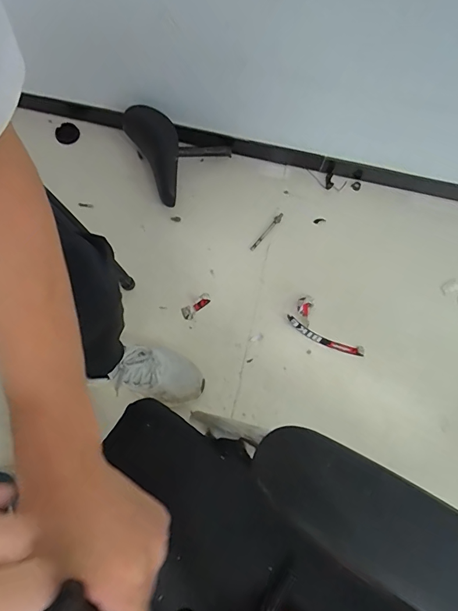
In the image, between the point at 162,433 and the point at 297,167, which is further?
the point at 297,167

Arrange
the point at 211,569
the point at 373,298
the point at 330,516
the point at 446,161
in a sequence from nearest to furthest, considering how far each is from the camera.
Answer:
the point at 330,516 → the point at 211,569 → the point at 446,161 → the point at 373,298

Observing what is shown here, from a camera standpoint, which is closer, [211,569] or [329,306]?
[211,569]

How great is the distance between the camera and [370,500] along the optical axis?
0.576ft

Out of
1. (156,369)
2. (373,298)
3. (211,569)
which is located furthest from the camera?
(373,298)

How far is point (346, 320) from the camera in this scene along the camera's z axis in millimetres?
962

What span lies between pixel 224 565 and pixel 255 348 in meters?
0.538

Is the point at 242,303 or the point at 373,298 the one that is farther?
the point at 373,298

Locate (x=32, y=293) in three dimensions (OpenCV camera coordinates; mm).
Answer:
(-131, -8, 273)

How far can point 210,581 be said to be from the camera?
321 mm

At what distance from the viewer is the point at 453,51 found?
484mm

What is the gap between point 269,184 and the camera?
986 mm

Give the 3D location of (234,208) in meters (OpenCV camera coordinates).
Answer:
(0.011, -0.223, 0.968)

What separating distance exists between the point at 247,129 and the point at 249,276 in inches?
11.55

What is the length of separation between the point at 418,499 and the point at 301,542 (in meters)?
0.183

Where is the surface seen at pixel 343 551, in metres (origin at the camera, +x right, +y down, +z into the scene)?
(0.048, 0.104, 0.174)

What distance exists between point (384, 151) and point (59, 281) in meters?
0.807

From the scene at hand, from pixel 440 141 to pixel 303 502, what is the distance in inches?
31.90

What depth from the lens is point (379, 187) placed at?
3.289 ft

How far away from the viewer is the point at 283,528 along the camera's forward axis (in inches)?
12.85

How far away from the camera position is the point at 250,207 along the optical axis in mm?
966

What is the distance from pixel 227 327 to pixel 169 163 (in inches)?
14.52

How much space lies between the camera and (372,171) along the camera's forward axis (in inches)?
38.36
